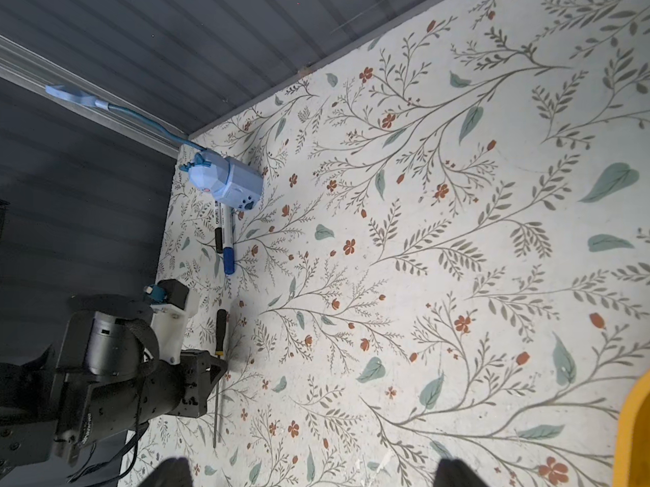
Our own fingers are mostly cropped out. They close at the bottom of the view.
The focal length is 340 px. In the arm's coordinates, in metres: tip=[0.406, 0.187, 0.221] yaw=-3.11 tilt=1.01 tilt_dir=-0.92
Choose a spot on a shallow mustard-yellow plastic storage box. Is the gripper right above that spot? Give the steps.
Shallow mustard-yellow plastic storage box: pixel (641, 479)
Where the gripper would land: (518, 427)
Offset right in the picture ≈ 0.061 m
Offset up in the picture ≈ -0.020 m
Picture right, in the arm's axes = (cos(yaw), sin(yaw)) = (cos(-3.11), sin(-3.11)) = (-1.000, -0.032)
Picture up, in the arm's axes = (-sin(yaw), cos(yaw)) = (0.032, -1.000)
Move = offset right × picture right + offset up × picture up = 0.061 × (-1.000, -0.032) + (-0.020) × (0.032, -1.000) = (-0.062, 0.018) m
Target = tip + move = (0.406, 0.187) + (-0.062, 0.018) = (0.344, 0.205) m
Length of the move = √((-0.062)² + 0.018²) = 0.065 m
Lined up (within 0.02 m)? 0.065 ≥ 0.02, so no
